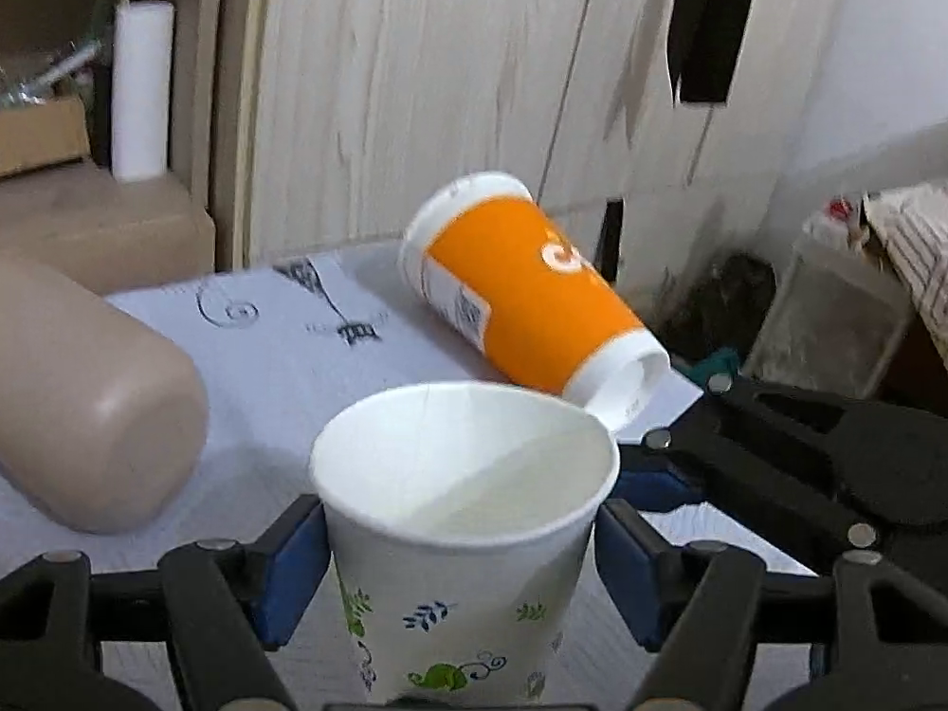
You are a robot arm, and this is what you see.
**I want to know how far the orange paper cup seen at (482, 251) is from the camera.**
35.3 centimetres.

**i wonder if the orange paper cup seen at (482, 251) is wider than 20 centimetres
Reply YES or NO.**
NO.

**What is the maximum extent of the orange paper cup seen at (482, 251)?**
15.4 centimetres.

